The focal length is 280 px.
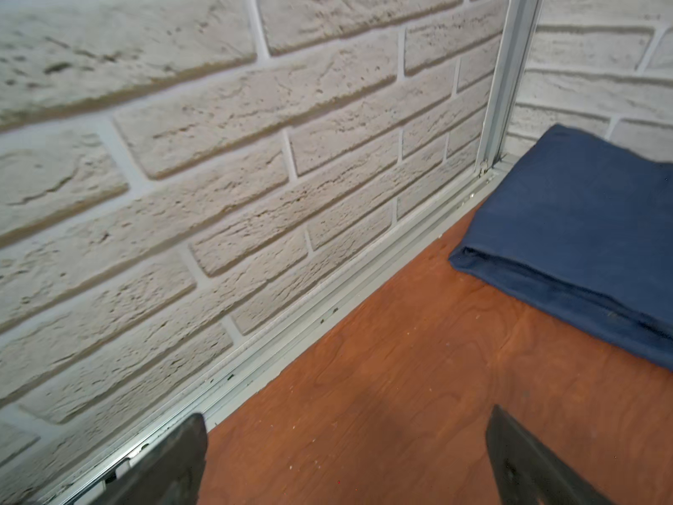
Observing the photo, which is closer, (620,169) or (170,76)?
(170,76)

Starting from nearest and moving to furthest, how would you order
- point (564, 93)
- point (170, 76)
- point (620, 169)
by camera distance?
point (170, 76) < point (620, 169) < point (564, 93)

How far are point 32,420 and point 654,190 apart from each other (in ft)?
2.037

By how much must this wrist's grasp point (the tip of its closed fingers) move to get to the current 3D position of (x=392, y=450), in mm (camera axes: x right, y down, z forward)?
(37, 80, 106)

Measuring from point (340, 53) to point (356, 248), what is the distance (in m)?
0.217

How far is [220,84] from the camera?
202 mm

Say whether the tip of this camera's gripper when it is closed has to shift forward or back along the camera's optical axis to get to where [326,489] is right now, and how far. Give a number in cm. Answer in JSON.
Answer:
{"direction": "forward", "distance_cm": 9.6}

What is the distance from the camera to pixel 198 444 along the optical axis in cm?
8.7

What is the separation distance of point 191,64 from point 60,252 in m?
0.137

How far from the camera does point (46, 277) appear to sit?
0.601 ft

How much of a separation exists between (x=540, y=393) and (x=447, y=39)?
36.2 centimetres

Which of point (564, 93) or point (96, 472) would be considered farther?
point (564, 93)

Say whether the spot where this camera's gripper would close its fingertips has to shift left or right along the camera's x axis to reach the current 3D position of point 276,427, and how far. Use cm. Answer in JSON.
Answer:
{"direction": "left", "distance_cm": 5.1}

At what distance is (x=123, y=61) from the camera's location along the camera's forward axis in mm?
166

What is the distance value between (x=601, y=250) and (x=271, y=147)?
13.38 inches

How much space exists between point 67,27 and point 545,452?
252mm

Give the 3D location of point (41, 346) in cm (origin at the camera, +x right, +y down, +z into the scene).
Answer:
(-19.9, 5.9, 19.7)

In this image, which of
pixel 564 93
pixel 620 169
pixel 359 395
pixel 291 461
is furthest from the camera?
pixel 564 93

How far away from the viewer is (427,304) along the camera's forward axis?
0.938 feet

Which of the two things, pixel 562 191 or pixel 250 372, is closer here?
pixel 250 372

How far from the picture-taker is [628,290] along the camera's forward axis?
23.5cm

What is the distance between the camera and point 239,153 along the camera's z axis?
9.10 inches

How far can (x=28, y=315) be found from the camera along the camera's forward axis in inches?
7.27

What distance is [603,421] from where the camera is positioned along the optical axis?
0.630 feet

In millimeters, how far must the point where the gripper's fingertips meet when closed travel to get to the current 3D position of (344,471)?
136

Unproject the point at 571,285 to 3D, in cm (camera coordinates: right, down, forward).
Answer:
(22.1, 2.9, 25.4)

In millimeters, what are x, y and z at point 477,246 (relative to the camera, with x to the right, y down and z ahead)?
(147, -5, 289)
